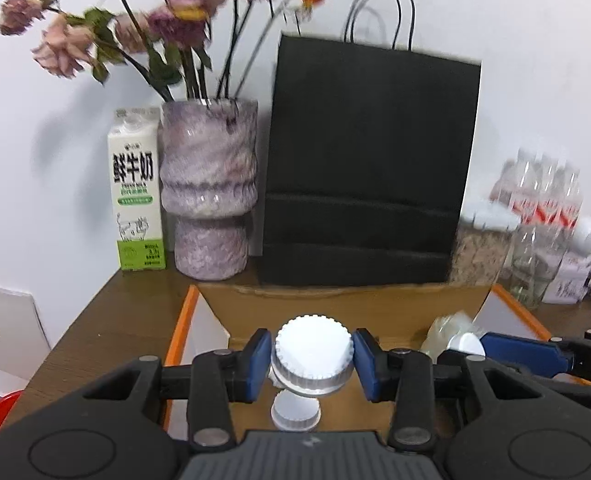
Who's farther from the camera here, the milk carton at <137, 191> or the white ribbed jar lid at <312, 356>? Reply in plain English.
Seen from the camera, of the milk carton at <137, 191> and the white ribbed jar lid at <312, 356> the further one is the milk carton.
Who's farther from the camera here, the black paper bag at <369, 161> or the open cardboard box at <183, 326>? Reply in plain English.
Seen from the camera, of the black paper bag at <369, 161> and the open cardboard box at <183, 326> the further one is the black paper bag.
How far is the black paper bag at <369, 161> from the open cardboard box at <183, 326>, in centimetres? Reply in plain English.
The real-world distance between the black paper bag at <369, 161> and the open cardboard box at <183, 326> is approximately 28.5 cm.
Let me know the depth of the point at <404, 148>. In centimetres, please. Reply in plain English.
In camera coordinates, the point at <404, 148> has a depth of 39.5 cm.
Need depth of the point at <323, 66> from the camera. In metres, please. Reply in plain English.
The estimated depth of the point at <323, 66> from the camera is 0.368 m.
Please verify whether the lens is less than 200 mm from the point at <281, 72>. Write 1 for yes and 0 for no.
0
